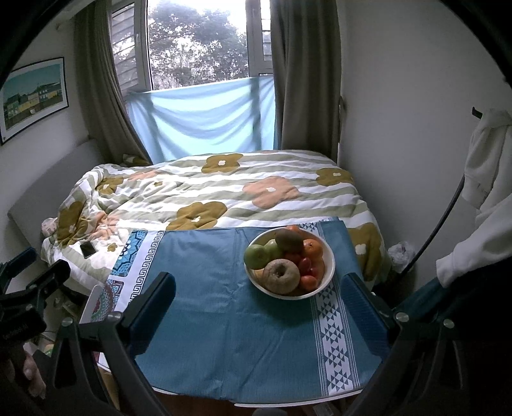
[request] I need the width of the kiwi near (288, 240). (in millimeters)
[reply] 58 mm
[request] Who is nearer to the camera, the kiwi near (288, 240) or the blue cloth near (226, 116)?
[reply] The kiwi
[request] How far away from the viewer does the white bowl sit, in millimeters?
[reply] 419 mm
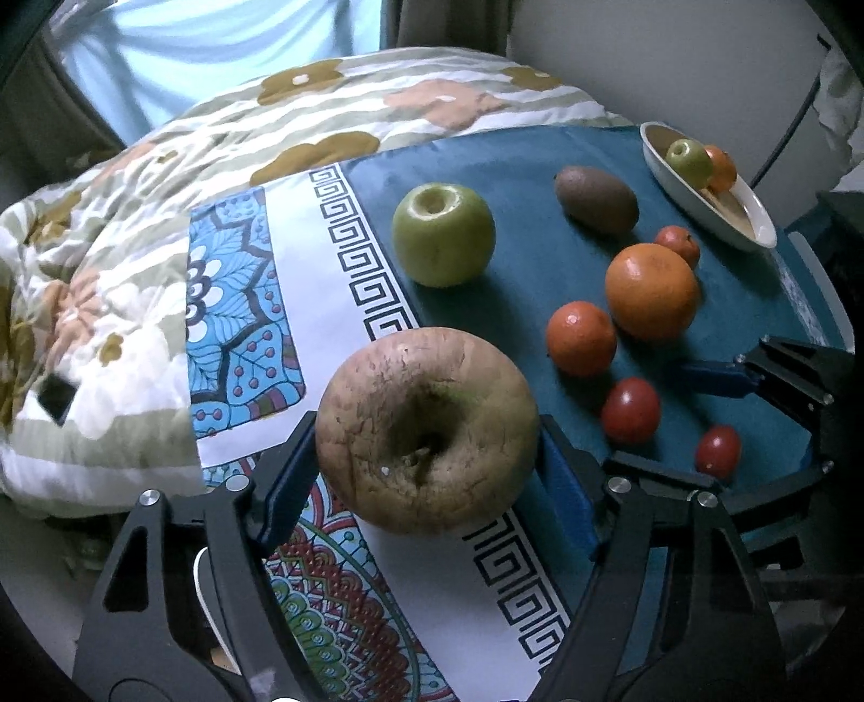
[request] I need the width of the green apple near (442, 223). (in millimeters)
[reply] 49 mm
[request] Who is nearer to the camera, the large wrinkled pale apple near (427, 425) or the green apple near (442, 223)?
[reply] The large wrinkled pale apple
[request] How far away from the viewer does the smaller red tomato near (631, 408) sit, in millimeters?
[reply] 123 mm
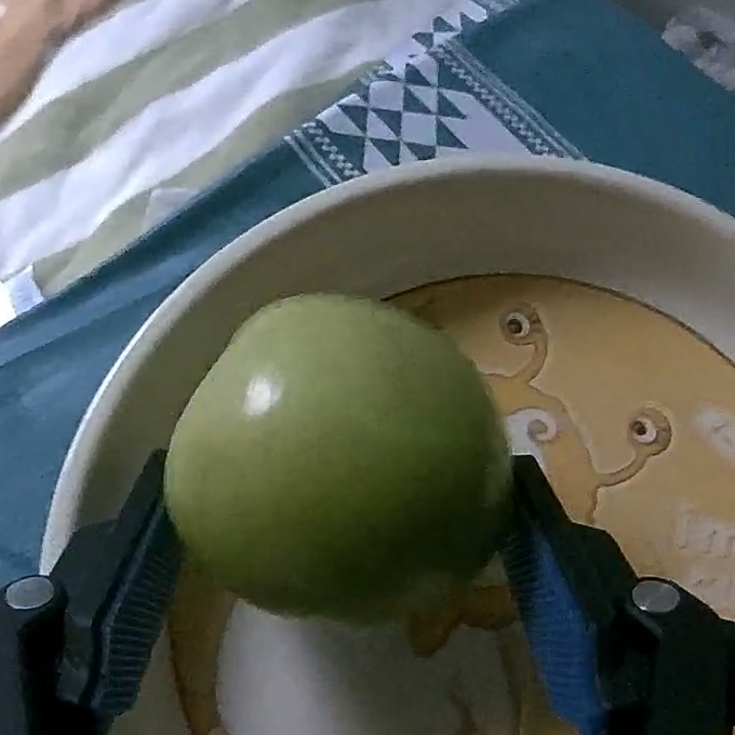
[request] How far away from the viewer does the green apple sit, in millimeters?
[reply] 73 mm
